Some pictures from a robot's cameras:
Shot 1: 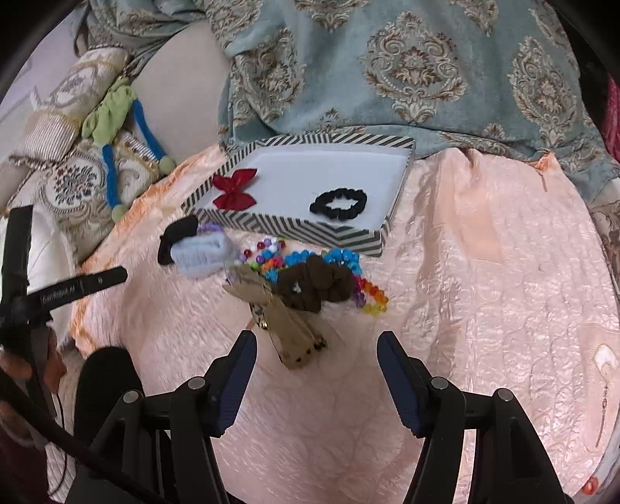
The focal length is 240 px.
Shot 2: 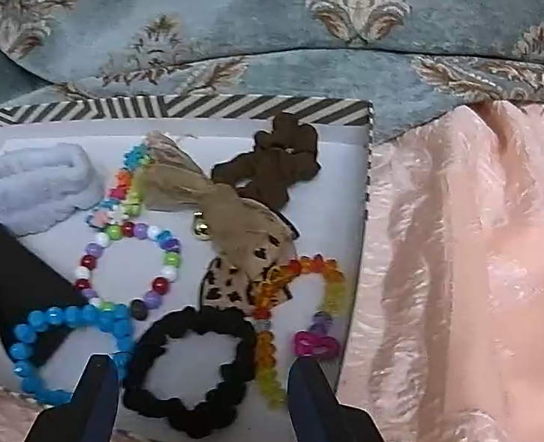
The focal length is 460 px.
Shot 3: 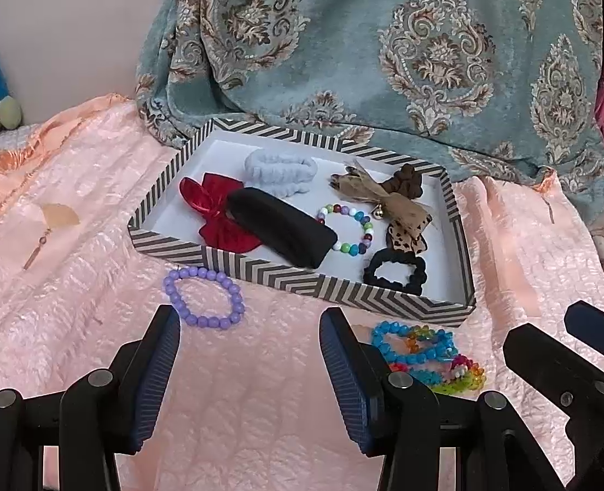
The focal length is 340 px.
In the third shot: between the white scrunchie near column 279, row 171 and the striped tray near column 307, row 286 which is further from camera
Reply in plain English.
The white scrunchie is more distant.

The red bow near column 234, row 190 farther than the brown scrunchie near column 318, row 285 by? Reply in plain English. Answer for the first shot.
167 millimetres behind.

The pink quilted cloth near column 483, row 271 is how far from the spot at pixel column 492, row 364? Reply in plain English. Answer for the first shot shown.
It comes to 93 millimetres.

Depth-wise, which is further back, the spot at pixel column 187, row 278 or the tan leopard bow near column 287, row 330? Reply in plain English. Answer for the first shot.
The spot at pixel column 187, row 278.

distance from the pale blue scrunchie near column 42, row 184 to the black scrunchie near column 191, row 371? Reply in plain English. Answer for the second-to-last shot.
Roughly 154 millimetres.

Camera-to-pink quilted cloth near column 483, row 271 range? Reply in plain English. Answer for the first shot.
Approximately 188 millimetres.

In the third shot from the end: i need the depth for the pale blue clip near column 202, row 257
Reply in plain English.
Estimated at 251 millimetres.

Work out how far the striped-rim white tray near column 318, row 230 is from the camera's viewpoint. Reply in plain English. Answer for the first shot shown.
237 millimetres, roughly.

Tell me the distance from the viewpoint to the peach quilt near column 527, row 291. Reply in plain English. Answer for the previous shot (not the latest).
I'd say 224 millimetres.

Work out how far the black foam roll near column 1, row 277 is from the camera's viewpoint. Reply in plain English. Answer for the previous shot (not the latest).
The camera is 219 millimetres from the black foam roll near column 1, row 277.

